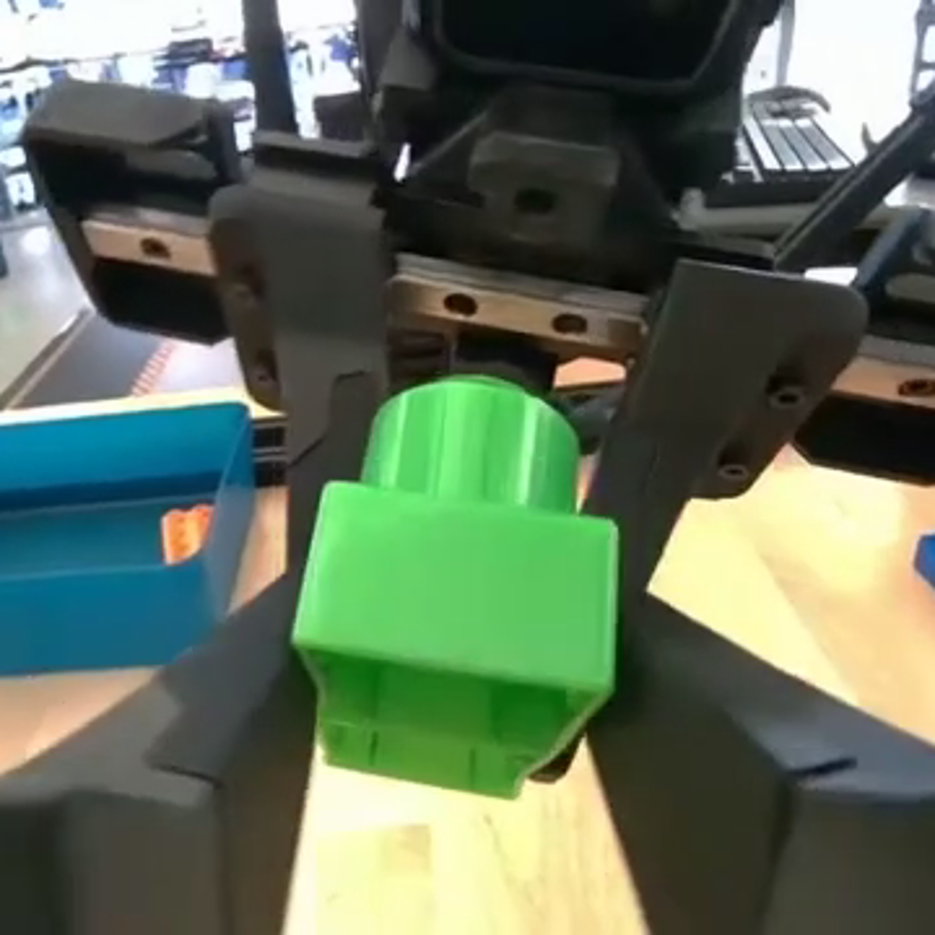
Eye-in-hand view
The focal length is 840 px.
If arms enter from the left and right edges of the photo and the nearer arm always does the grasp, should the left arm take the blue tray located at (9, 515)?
yes
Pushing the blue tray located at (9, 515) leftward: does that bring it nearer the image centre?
no
